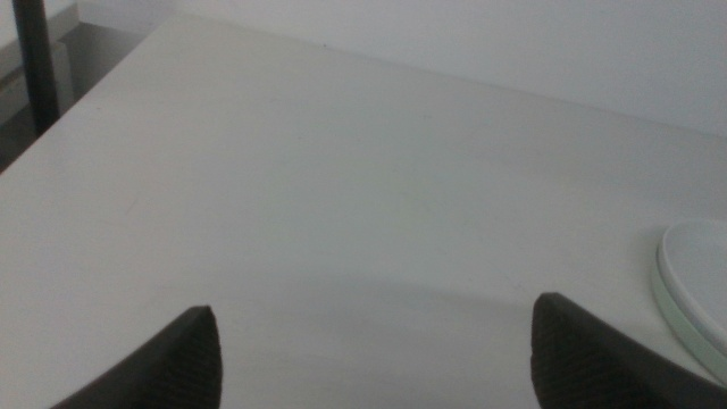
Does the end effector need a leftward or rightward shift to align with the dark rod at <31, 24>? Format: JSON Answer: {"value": "left"}
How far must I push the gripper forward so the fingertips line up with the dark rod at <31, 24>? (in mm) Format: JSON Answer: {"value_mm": 280}
